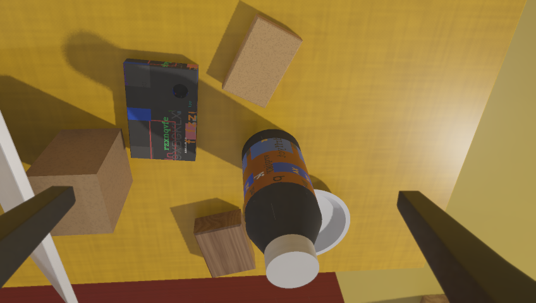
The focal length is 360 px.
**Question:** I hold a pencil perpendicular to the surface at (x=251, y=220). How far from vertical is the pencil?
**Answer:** 64 deg

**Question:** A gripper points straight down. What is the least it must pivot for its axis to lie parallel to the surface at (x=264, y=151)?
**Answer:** 0 deg

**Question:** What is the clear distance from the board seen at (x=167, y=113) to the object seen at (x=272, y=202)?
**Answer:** 3.7cm

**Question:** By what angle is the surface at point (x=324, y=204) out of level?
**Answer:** 0 deg

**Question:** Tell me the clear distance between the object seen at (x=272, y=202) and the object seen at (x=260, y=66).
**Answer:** 2.4cm

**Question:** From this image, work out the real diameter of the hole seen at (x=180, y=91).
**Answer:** 1.1cm

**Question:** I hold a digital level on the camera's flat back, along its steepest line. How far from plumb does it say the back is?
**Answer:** 58 deg

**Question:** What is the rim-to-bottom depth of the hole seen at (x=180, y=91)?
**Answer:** 0.5cm

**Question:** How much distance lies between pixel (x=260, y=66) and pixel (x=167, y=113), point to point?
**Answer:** 7.7cm

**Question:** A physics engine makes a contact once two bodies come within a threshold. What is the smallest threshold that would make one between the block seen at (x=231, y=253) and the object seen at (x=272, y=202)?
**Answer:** 3.7cm

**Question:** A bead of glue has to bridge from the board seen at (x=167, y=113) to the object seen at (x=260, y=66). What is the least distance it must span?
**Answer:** 1.7cm

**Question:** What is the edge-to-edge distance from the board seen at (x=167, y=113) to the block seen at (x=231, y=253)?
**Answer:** 6.5cm

